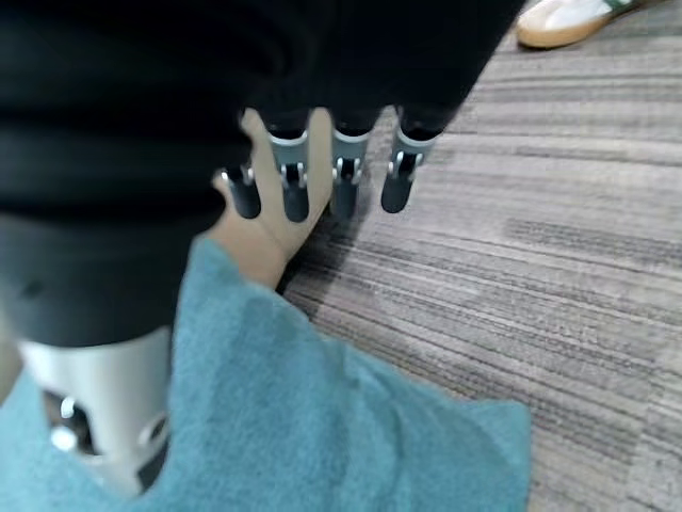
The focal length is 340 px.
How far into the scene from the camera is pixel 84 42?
3.9 centimetres

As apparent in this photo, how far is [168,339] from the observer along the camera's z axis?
7.1 centimetres

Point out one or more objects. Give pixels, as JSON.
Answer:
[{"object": "cushion", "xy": [320, 426]}]

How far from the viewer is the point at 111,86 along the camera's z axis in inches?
1.67

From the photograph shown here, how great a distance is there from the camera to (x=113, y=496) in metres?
0.14

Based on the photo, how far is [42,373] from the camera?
6.1cm

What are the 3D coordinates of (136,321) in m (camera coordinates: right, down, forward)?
(-0.034, 0.009, 0.062)

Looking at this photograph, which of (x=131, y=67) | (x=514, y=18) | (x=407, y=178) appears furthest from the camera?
(x=407, y=178)

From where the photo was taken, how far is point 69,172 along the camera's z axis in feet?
0.15

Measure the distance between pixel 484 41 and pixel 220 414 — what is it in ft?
0.55

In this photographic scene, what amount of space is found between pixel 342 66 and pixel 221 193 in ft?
0.11

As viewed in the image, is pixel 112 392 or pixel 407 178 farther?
pixel 407 178

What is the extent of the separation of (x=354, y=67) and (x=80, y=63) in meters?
0.05

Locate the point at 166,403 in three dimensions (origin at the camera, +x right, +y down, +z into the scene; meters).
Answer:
(-0.036, 0.030, 0.078)

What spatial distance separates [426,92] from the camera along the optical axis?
77mm

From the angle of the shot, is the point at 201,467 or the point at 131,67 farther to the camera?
the point at 201,467

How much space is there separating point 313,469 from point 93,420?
12.4 cm

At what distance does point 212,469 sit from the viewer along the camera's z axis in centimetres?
14.8
